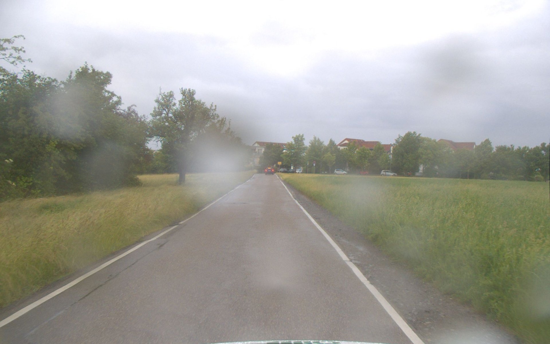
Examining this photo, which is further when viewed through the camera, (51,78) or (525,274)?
(51,78)

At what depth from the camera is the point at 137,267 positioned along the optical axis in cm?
762

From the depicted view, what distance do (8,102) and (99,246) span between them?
19.2m

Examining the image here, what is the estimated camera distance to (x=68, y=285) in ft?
22.7

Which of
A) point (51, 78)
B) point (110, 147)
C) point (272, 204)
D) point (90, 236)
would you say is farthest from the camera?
point (110, 147)

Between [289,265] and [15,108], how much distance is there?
22.3 metres

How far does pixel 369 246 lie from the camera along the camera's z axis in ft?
33.9

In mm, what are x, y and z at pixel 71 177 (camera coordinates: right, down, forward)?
(-13048, 512, 29029)

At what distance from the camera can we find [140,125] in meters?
35.7

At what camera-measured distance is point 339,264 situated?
8035 millimetres

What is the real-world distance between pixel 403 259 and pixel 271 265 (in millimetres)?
2563

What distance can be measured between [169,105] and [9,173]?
1940 cm

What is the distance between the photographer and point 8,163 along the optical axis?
2220cm

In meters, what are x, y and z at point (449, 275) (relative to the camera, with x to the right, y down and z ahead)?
(2.38, 1.42, 6.50)

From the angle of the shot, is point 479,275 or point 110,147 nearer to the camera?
point 479,275

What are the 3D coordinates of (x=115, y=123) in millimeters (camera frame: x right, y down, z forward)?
(-10034, -2652, 28215)

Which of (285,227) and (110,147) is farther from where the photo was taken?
(110,147)

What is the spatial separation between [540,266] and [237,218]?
1099 cm

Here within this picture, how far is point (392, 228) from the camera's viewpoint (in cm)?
1028

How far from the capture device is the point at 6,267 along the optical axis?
22.2 feet

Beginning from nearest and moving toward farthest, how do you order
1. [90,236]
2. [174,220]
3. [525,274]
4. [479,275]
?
[525,274]
[479,275]
[90,236]
[174,220]

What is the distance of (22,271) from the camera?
22.1 feet

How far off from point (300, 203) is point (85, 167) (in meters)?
17.9
